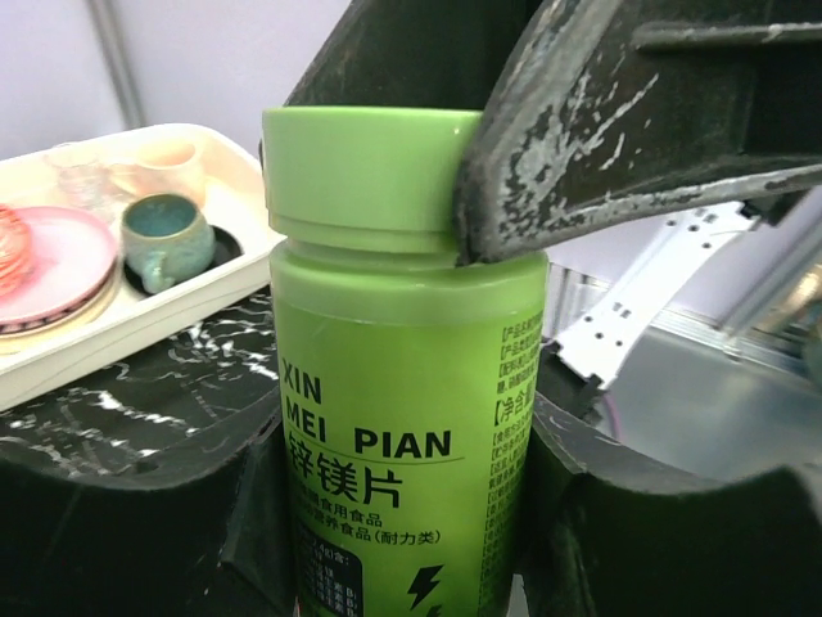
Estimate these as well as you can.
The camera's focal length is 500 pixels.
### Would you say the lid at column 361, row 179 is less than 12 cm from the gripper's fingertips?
yes

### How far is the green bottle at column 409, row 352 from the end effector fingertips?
around 7.8 cm

